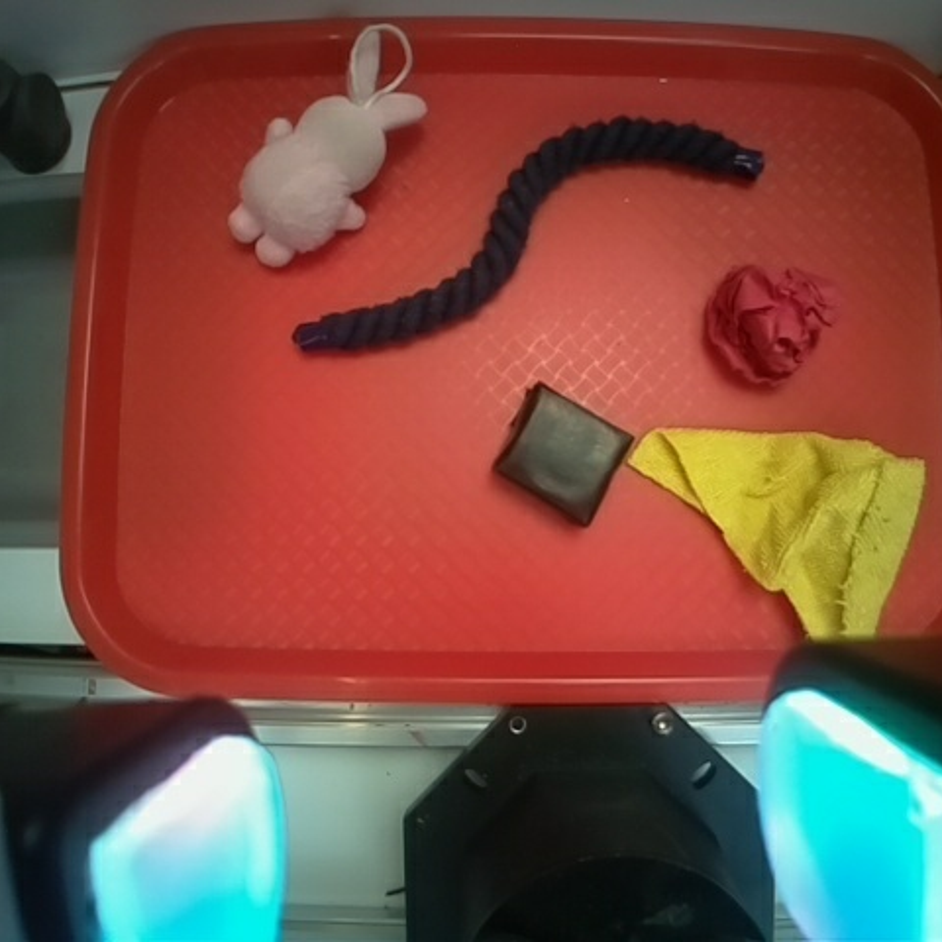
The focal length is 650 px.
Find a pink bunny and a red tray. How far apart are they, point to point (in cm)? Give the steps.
Pink bunny: pixel (311, 177), depth ≈ 25.8 cm
Red tray: pixel (104, 509), depth ≈ 25.9 cm
Gap in the image plane ≈ 16.0 cm
Depth gap = 25.9 - 25.8 = 0.1 cm
Straight-line distance = sqrt(gap in the image plane^2 + depth gap^2) = sqrt(16.0^2 + 0.1^2) = 16.0 cm
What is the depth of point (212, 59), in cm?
27.6
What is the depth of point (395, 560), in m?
0.27
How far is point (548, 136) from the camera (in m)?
0.29
